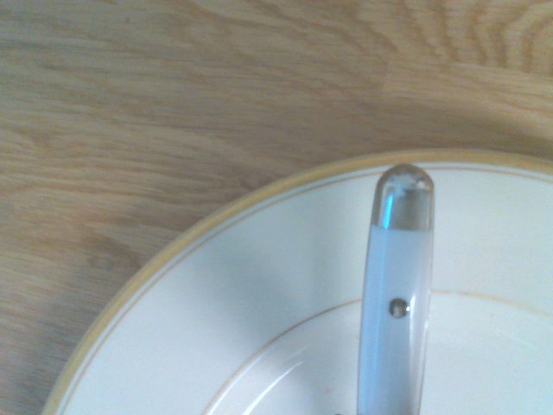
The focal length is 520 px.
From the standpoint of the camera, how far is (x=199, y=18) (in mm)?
191

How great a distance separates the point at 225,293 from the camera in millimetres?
161

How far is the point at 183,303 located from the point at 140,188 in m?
0.051

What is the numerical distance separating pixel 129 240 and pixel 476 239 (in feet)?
0.382

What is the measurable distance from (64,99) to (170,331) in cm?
9.6

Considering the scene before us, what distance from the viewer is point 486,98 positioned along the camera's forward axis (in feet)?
0.591

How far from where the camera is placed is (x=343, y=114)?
0.184 meters

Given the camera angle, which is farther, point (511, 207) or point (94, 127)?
point (94, 127)

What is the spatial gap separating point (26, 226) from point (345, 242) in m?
0.115

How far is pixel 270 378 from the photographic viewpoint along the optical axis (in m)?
0.165

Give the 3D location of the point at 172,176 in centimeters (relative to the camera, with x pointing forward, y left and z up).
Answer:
(18.8, 3.8, 0.9)

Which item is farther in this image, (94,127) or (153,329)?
(94,127)

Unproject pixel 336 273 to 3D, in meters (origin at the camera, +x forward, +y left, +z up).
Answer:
(0.164, -0.018, -0.022)

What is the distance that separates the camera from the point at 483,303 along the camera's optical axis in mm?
161

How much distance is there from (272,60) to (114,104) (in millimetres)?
60

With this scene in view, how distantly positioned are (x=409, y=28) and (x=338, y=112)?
0.038 metres

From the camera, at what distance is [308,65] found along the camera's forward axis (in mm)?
186

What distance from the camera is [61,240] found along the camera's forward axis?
7.47 inches

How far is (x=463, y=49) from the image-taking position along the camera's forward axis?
18.2 centimetres

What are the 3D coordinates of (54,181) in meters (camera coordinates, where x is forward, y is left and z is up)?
(0.192, 0.081, 0.007)

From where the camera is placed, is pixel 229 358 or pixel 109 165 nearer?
pixel 229 358
